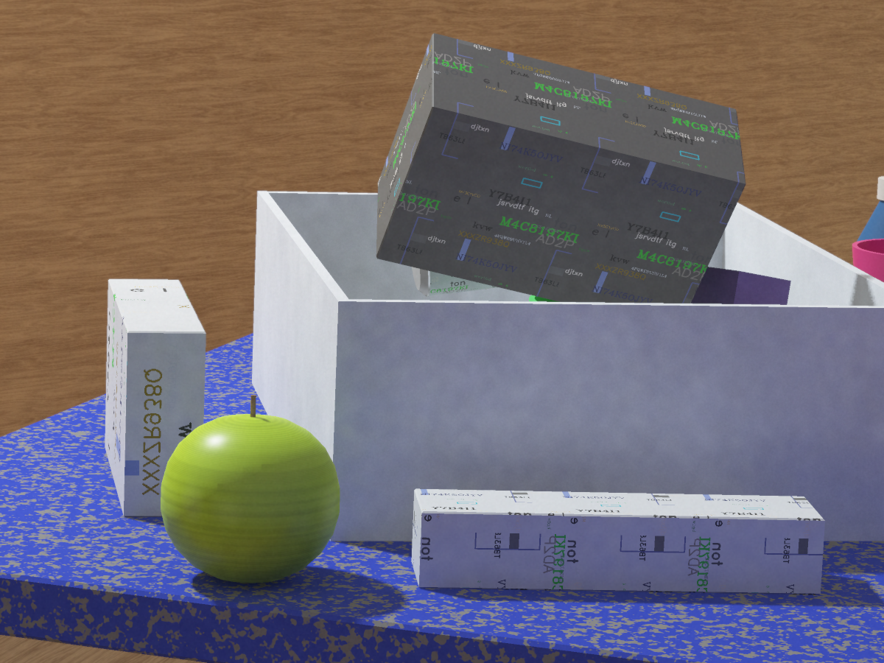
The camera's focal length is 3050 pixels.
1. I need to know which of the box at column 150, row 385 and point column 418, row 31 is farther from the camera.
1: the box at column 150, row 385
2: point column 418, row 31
2
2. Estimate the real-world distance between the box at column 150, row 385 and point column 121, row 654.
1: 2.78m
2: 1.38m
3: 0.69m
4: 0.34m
1
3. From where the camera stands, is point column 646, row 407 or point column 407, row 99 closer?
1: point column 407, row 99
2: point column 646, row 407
2
